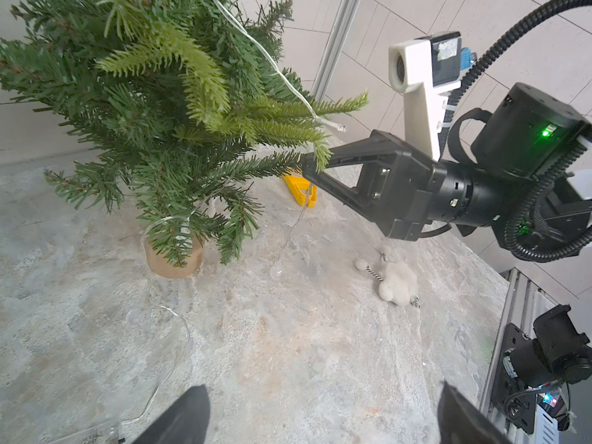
Determine the additional camera distance of pixel (394, 320) over pixel (270, 435). (Unit: centimeters) Roughly is fine. Format: JSON
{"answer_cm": 16}
Find the distance between pixel (491, 202) and the camera. (Unit: centimeters) Roughly is fine. Format: JSON
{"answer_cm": 27}
What is the distance between the camera and pixel (356, 337), in centimeters? Roughly is fine. Format: JSON
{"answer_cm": 44}
Work out how far pixel (356, 337) is from pixel (91, 183). (Unit: centimeters) Roughly is fine. Format: JSON
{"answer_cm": 37}
Pixel (517, 10) — depth, in centimeters? Roughly is fine. Format: JSON
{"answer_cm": 55}
Using depth, how far is pixel (394, 320) from pixel (270, 435), in centimeters? Roughly is fine. Format: JSON
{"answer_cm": 26}
What is the distance between the camera and pixel (334, 374), in centimeters? Roughly is fine. Format: JSON
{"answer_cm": 39}
How far off is pixel (517, 10) from pixel (334, 374), in centimeters? Roughly is fine. Format: JSON
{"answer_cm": 74}
